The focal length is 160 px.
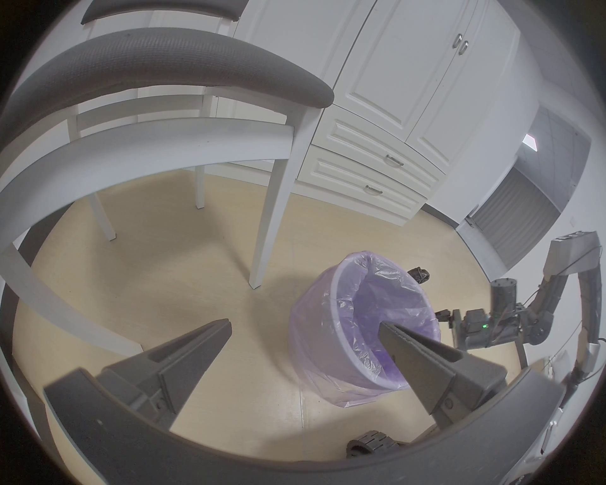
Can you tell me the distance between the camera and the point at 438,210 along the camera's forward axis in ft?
5.253

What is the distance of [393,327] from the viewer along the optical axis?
7.8 centimetres

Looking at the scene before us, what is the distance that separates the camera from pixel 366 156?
658 mm

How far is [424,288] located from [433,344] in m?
0.849

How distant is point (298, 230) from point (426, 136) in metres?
0.762

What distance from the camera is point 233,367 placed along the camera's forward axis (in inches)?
11.07

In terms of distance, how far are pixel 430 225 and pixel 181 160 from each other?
188.7cm

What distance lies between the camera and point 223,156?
0.123 m

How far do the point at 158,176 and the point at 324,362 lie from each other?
925 mm

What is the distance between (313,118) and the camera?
0.157 metres

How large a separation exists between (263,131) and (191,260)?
414mm

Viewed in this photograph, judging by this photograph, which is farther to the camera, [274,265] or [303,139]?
[274,265]

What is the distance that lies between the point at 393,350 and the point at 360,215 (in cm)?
92.7

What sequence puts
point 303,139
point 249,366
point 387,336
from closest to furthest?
point 387,336 < point 303,139 < point 249,366

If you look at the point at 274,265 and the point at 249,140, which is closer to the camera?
the point at 249,140

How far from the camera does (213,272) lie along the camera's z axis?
410 millimetres

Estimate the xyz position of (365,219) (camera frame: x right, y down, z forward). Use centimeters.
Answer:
(36.9, -14.0, 91.1)

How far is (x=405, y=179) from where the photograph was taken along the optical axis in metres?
0.741

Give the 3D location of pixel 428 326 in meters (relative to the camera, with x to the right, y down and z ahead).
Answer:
(0.232, 0.153, 0.234)

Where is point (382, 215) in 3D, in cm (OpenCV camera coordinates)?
(50.0, -17.3, 95.1)

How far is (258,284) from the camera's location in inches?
16.36

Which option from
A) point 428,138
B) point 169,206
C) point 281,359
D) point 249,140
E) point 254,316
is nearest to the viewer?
point 249,140

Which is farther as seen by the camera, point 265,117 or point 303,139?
point 265,117
